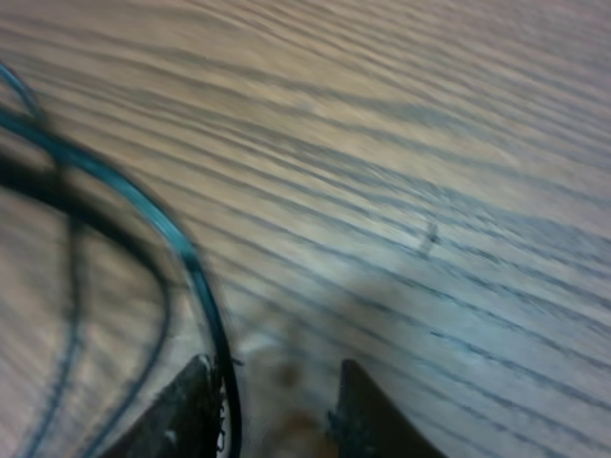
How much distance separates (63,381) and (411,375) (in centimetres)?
10.9

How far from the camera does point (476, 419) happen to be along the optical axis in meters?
0.112

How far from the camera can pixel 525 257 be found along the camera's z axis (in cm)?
12.3

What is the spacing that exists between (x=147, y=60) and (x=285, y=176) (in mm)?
80

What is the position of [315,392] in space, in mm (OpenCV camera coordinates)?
(3, 47, 119)

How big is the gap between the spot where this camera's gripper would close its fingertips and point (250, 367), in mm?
32

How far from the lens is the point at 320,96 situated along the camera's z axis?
147 millimetres

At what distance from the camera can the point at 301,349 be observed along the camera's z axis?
0.123 metres

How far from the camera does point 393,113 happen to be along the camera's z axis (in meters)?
0.142

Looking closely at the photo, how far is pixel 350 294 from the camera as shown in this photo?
0.126 meters

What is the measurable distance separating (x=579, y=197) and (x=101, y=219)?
15.6cm

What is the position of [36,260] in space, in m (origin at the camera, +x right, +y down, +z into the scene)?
(-0.097, 0.011, 0.143)

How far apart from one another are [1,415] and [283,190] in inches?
4.64

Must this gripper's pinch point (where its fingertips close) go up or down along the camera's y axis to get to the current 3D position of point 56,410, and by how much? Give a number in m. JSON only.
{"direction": "down", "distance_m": 0.024}

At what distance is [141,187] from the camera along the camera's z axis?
0.146 m

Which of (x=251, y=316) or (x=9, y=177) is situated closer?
(x=251, y=316)

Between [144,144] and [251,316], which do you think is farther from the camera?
[144,144]

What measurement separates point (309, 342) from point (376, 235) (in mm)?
38

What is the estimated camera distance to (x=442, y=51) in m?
0.146

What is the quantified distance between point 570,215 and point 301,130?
0.087 metres

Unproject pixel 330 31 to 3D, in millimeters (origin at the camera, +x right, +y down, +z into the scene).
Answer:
(9, -74, 155)

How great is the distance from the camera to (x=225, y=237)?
0.137m

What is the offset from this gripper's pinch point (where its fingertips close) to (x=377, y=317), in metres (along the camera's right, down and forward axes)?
(0.026, -0.008, 0.028)

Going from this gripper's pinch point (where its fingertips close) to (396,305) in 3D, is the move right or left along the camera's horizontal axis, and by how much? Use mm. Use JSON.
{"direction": "right", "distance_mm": 32}
